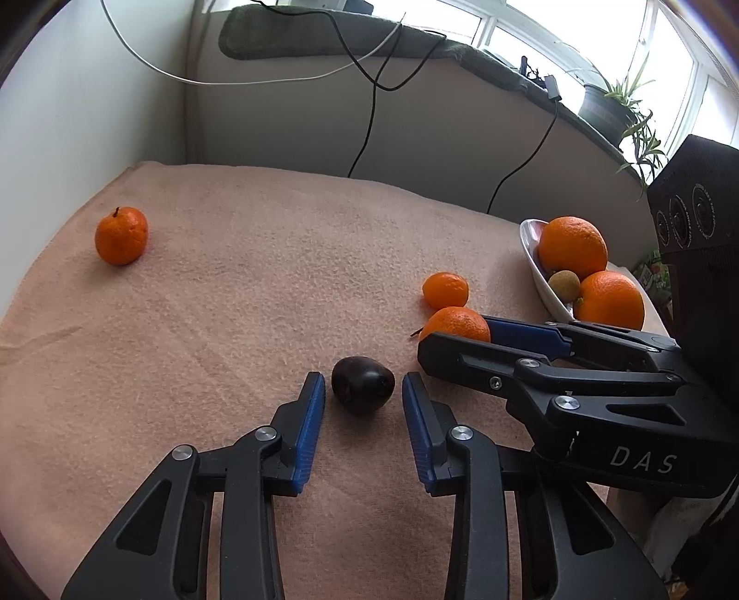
Q1. farther from camera: the dark plum located at (363, 383) than pixel (220, 152)? True or false?
A1. False.

Q2. depth of pixel (227, 334)
A2. Somewhere near 12.8 cm.

Q3. What's the distance to pixel (516, 484) from the camera position?
A3. The camera is 6.1 cm from pixel (516, 484).

Q4. How much distance separates the camera from pixel (346, 446)?
A4. The camera is 11.0 cm from pixel (346, 446).

Q5. What distance is there between pixel (227, 334) and the dark plum located at (363, 383)?
A5. Around 7.1 cm.

Q6. Is pixel (462, 372) nearer the camera than pixel (258, 292), or is it the reverse?
A6. Looks like pixel (462, 372).

